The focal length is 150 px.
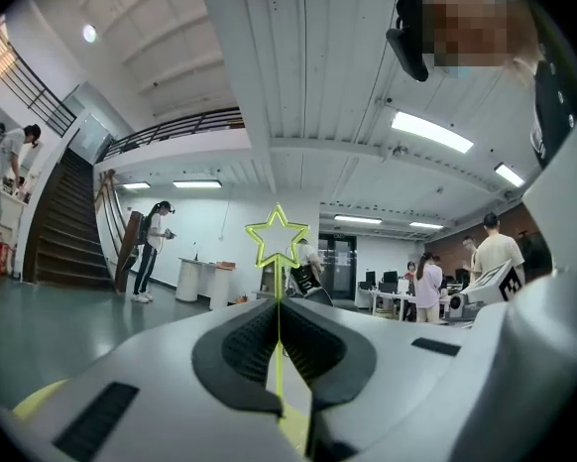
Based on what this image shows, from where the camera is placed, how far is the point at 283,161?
7.689 ft

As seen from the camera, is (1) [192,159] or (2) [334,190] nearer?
(1) [192,159]

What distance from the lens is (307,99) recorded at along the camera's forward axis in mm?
1315

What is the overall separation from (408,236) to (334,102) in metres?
5.04

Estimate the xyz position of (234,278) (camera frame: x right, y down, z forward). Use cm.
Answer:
(-99.3, 88.3, 260.9)

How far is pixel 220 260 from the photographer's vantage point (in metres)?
2.69

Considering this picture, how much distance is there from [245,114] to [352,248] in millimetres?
4640

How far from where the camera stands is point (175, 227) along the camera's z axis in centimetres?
287.4

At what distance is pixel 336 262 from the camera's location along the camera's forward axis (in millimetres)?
4627

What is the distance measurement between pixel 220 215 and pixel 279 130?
2.02 m

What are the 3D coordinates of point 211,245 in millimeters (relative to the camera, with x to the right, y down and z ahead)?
(-1531, 296, 2765)

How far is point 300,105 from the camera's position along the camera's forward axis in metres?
1.40

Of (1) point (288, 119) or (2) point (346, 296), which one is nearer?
(1) point (288, 119)

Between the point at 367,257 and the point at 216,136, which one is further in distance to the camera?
the point at 367,257

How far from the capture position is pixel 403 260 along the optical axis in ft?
14.52

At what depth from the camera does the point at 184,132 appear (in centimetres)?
225.9

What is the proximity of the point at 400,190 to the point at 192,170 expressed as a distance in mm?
4345

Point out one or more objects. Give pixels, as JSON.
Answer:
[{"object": "thin yellow star-topped stick", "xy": [278, 280]}]
